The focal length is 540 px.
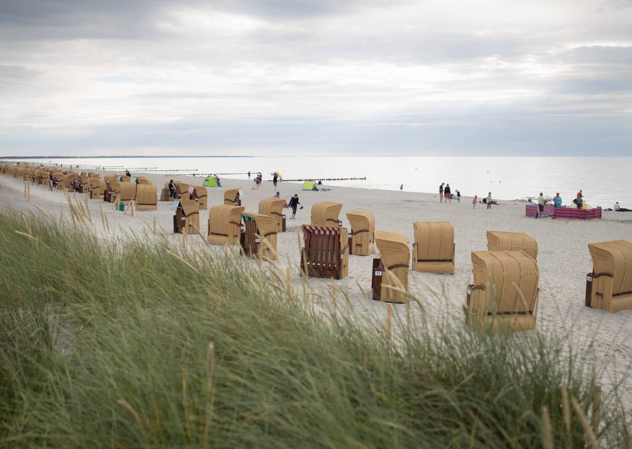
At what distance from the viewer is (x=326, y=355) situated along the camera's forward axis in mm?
2949

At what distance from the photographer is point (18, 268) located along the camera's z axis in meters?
5.20

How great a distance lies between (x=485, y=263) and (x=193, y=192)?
1905cm

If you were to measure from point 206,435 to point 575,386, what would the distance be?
194 centimetres

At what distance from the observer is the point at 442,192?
127 ft

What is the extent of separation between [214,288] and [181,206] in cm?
1261

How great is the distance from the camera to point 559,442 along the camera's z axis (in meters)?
2.57

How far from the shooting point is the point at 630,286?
9039mm

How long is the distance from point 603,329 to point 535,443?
6.38 meters

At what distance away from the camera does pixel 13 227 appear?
725 centimetres

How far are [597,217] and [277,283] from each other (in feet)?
85.4

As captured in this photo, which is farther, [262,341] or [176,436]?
[262,341]

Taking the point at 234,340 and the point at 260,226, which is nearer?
the point at 234,340

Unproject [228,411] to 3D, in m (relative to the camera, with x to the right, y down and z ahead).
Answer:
(-0.43, 0.92, 2.63)

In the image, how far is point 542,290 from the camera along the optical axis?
10438mm

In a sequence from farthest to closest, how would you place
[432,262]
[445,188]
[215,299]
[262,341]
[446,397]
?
[445,188], [432,262], [215,299], [262,341], [446,397]

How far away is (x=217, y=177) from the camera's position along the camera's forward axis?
51000 mm

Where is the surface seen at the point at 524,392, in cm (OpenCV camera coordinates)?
(104, 84, 267)

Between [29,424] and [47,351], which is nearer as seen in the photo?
[29,424]

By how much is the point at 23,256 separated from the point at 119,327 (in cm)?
286

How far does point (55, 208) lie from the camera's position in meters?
21.2

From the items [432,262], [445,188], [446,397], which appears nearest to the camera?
[446,397]

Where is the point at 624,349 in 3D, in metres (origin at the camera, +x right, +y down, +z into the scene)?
(4.00, 1.62, 6.95)
